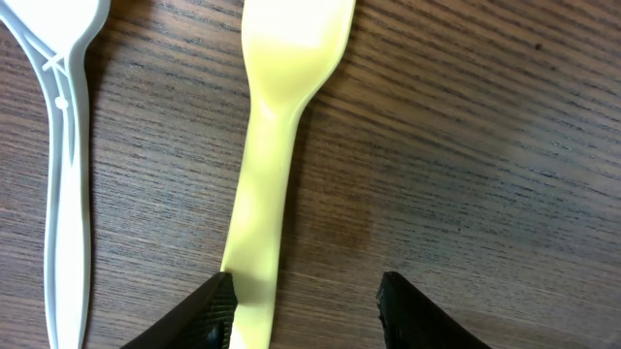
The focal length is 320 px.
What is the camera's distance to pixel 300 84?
0.259ft

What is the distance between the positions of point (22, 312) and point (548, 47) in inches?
7.47

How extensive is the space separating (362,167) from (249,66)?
0.042 m

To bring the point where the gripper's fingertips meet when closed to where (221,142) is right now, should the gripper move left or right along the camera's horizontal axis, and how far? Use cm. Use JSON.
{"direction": "left", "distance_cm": 2.5}

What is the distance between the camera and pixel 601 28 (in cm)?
8.1

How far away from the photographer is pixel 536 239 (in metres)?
0.105

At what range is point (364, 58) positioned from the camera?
82 millimetres

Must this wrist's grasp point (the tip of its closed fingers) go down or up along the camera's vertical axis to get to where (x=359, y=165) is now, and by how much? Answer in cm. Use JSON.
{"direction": "up", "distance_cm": 3.7}

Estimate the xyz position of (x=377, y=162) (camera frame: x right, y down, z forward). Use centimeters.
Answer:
(2.0, -0.4, 9.4)

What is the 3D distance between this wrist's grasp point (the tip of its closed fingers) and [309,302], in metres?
0.022

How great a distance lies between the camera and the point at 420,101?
8.7cm

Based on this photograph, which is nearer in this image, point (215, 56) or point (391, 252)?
point (215, 56)

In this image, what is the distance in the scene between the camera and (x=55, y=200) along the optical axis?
0.095m

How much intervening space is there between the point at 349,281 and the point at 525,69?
8.4 cm

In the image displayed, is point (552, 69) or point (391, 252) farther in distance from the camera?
point (391, 252)

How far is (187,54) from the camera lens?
8.1 cm

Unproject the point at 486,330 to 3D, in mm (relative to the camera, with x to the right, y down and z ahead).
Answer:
(68, 60, 121)

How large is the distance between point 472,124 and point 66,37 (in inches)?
4.10

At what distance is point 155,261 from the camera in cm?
10.6

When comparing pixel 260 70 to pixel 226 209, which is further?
pixel 226 209

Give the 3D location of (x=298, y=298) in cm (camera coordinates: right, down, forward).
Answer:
(-0.5, 4.4, 11.3)

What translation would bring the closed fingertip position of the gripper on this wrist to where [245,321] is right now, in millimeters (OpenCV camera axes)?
(-22, 17, 14)

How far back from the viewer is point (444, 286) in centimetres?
11.2

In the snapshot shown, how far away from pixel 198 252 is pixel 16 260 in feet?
0.202

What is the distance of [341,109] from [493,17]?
1.76 inches
